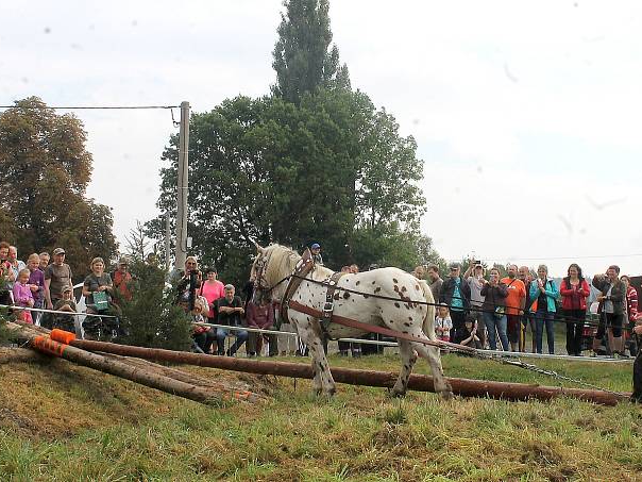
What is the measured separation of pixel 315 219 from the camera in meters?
53.0

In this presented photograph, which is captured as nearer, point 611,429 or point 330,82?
point 611,429

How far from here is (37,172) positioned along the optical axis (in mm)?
51527

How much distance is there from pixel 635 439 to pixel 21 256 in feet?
154

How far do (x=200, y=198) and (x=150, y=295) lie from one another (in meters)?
37.7

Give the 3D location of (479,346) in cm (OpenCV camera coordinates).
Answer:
(375, 248, 2105)

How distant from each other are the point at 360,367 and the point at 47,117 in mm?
39487

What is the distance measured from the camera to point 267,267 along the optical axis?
45.9 feet

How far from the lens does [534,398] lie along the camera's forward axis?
11.8 m

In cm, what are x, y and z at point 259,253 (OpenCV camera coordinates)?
(-98, 21, 1436)

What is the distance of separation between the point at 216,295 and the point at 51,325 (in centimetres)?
395

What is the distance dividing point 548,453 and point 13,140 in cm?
4802

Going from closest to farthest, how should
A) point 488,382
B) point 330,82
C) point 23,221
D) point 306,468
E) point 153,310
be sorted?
point 306,468
point 488,382
point 153,310
point 23,221
point 330,82

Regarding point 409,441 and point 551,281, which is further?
point 551,281

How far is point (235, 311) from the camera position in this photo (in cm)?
2026

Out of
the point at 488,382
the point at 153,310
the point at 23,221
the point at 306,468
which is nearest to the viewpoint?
the point at 306,468

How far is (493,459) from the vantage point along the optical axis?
25.8 feet

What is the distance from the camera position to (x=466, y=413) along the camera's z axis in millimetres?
9276

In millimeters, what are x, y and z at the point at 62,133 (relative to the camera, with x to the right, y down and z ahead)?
(-15174, -6294, 52398)

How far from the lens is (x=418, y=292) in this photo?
501 inches

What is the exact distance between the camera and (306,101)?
57222 millimetres

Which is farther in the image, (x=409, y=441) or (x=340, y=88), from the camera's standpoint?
(x=340, y=88)

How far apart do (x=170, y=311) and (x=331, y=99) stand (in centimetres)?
4102
